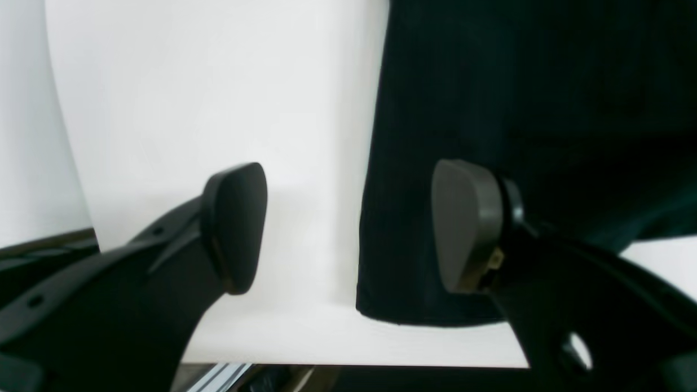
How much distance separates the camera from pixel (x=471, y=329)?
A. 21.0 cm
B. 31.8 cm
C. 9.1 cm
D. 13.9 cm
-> A.
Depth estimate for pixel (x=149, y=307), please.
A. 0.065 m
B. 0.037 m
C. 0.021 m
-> A.
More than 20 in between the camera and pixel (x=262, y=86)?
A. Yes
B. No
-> B.
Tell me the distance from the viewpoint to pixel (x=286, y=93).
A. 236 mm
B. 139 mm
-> A.
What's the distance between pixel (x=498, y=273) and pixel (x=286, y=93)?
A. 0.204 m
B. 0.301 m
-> A.
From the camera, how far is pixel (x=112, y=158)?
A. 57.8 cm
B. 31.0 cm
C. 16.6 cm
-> B.
